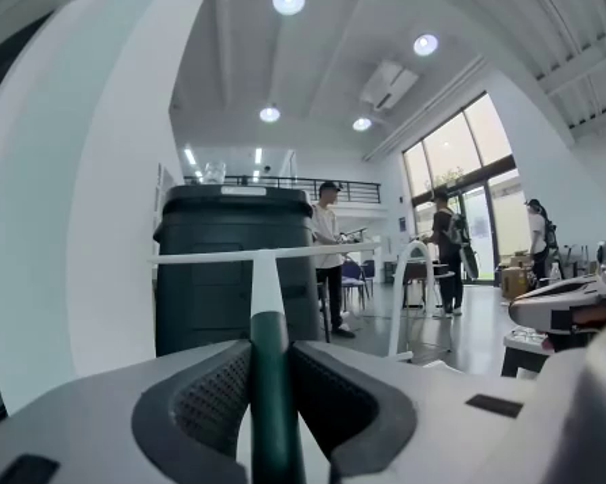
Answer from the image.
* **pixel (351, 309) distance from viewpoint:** 3.27 meters
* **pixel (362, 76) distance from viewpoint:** 4.40 meters
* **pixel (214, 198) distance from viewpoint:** 0.53 meters
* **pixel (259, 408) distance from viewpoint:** 0.08 meters
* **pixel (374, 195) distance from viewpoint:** 6.79 meters
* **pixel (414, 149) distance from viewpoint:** 6.00 meters
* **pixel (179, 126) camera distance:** 4.83 meters
